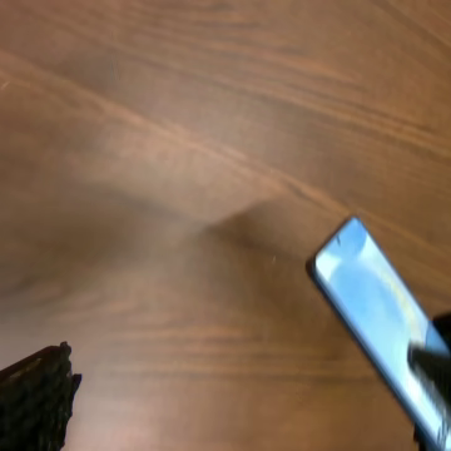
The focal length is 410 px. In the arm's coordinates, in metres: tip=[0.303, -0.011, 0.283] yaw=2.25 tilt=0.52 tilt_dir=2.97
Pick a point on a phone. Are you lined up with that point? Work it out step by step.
Phone: at (352, 273)
Where the gripper would land: (139, 225)
Error right in the picture ≈ 0.115 m
Error up in the picture ≈ -0.016 m
Picture right, in the arm's axes = (cos(yaw), sin(yaw)) = (cos(2.25), sin(2.25)) = (-0.628, 0.778)
Picture up, in the arm's axes = (-sin(yaw), cos(yaw)) = (-0.778, -0.628)
Move = error right × picture right + error up × picture up = 0.115 × (-0.628, 0.778) + (-0.016) × (-0.778, -0.628) = (-0.060, 0.100) m
Target = tip + move = (0.303, -0.011) + (-0.060, 0.100) = (0.243, 0.089) m
Distance to move = √((-0.060)² + 0.100²) = 0.117 m
Lined up (within 0.02 m)? 0.117 ≥ 0.02, so no
